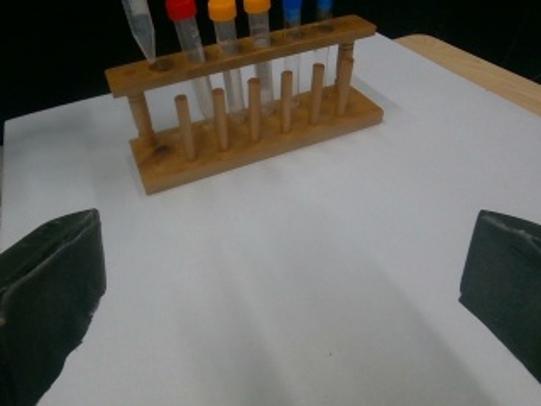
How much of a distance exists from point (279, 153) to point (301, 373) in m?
0.196

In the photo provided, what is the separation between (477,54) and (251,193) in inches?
55.16

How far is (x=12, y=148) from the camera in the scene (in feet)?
1.184

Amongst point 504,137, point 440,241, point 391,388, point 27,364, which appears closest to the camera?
point 27,364

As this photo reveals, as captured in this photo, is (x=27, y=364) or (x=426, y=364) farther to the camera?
(x=426, y=364)

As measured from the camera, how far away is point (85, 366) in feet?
0.673

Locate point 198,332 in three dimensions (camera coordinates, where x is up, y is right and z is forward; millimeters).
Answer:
(-79, -44, 221)

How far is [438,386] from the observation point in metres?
0.200

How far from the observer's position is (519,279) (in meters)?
0.073

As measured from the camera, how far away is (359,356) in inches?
8.34

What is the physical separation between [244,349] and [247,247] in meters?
0.075

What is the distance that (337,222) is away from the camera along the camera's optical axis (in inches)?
11.18

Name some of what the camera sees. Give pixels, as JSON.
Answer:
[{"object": "red-capped tube", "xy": [181, 9]}]

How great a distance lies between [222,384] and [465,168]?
0.871 ft

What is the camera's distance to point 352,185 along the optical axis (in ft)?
1.028

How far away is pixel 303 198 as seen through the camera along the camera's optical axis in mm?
302

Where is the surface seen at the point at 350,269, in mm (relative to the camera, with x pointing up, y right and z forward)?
(-45, 54, 253)

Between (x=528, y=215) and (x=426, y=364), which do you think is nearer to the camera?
(x=426, y=364)
